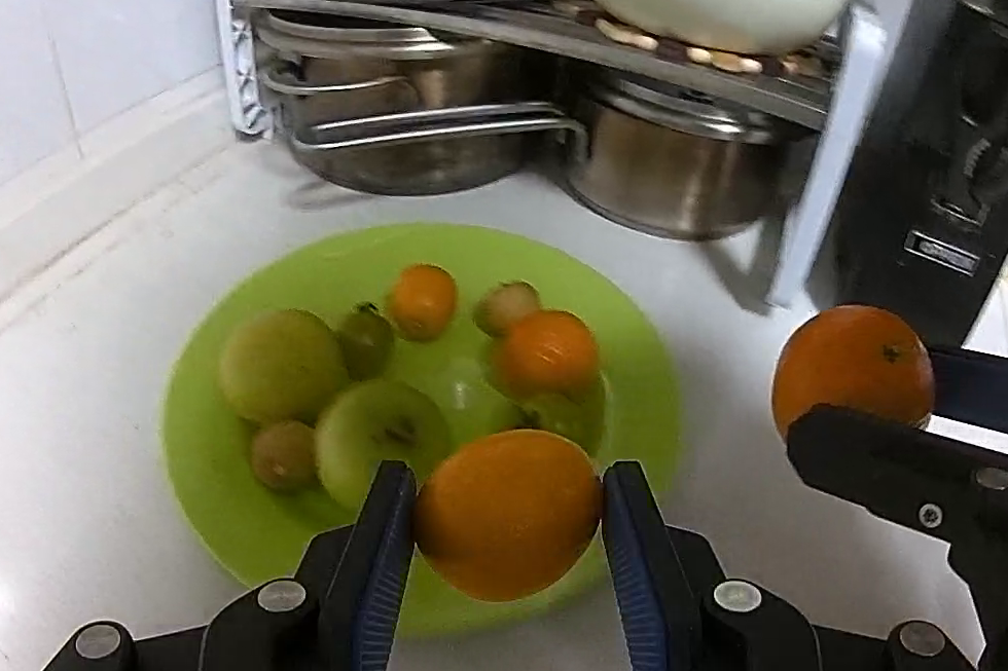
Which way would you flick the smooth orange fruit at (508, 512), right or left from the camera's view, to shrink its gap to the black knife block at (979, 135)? right
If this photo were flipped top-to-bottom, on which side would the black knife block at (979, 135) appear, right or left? right
